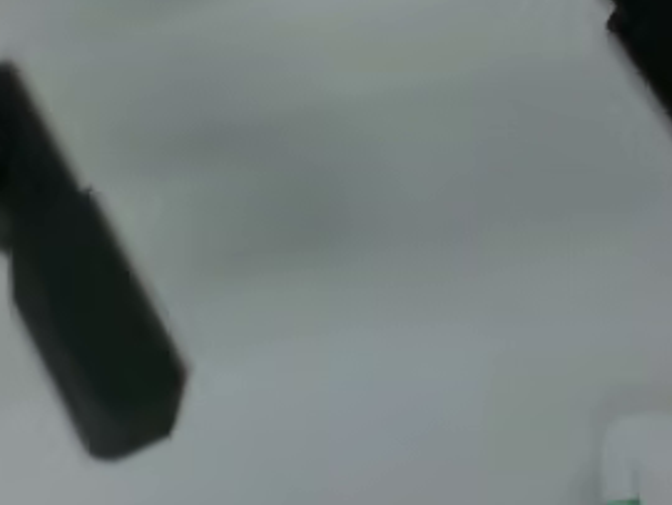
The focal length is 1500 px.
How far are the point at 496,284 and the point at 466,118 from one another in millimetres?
34

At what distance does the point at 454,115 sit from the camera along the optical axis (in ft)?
0.867

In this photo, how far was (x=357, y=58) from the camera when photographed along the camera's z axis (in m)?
0.273

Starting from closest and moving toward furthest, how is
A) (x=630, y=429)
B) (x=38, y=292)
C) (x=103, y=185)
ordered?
(x=38, y=292), (x=630, y=429), (x=103, y=185)

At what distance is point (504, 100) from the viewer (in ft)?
0.870

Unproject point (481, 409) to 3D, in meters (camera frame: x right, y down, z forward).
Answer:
(0.023, 0.024, 0.235)

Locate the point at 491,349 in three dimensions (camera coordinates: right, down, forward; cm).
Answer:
(2.5, 1.5, 24.0)

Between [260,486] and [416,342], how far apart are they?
0.034m

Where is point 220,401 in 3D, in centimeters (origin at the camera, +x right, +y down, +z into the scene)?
(-1.8, 2.3, 24.0)

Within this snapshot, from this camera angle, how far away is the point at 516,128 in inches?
10.31

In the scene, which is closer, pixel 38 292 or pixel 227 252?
pixel 38 292

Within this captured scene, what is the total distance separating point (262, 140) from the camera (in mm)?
266

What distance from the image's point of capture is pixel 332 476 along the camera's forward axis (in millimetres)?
231

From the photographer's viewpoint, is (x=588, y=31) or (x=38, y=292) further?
(x=588, y=31)

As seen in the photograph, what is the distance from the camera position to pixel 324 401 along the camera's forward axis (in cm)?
23.8

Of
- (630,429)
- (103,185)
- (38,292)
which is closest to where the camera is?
(38,292)

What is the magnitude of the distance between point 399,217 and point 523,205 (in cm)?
2.1

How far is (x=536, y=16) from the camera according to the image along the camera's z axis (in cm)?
27.4

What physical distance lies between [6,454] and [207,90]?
2.95 inches

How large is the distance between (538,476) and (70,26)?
12.4 centimetres

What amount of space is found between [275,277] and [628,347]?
0.059 m

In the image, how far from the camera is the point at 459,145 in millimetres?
261
